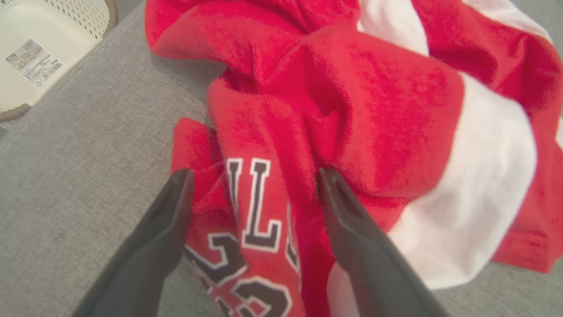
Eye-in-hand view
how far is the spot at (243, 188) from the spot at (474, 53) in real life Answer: 12.0 centimetres
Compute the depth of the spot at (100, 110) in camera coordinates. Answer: 15.1 centimetres
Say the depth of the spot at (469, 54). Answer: 14.1 centimetres
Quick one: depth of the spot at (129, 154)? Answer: 14.6 centimetres
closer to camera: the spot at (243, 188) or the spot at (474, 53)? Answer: the spot at (243, 188)
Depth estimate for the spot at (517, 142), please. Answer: 10.2 centimetres
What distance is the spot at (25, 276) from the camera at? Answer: 12.7 centimetres
